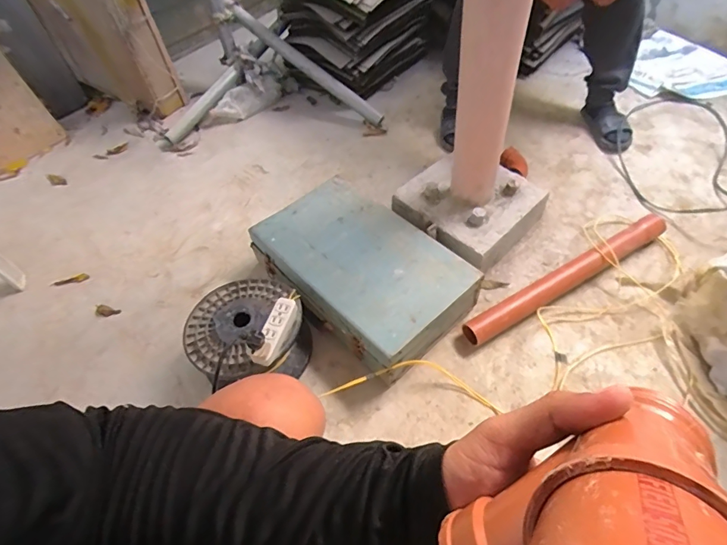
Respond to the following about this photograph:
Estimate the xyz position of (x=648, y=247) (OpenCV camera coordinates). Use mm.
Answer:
(751, -65, 1105)

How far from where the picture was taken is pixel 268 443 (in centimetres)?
28.8

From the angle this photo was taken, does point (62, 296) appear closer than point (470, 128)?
No

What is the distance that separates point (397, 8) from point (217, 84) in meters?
0.671

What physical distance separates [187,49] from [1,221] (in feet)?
4.347

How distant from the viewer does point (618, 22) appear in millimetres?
1199

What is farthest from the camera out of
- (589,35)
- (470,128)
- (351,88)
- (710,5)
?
(710,5)

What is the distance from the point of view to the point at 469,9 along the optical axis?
723 mm

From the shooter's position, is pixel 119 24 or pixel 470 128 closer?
pixel 470 128

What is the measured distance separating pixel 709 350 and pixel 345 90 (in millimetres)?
1263

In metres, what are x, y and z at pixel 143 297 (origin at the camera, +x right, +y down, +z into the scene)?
(-0.572, 0.064, 1.092)

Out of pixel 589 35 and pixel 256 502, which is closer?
pixel 256 502

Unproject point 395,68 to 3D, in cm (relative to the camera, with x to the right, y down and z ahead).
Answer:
(12.3, -79.1, 162.8)

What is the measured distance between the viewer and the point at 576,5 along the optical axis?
4.769ft

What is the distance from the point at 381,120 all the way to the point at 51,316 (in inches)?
44.89

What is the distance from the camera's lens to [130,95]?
1773mm

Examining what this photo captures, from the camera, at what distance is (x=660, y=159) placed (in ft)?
4.206

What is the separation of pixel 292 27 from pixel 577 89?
106.9 cm

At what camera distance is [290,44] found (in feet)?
4.921

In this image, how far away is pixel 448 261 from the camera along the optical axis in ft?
3.097

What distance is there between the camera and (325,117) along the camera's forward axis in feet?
5.007

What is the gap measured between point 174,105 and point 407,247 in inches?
46.78

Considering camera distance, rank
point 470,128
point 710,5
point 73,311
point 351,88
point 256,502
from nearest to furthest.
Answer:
point 256,502
point 470,128
point 73,311
point 351,88
point 710,5
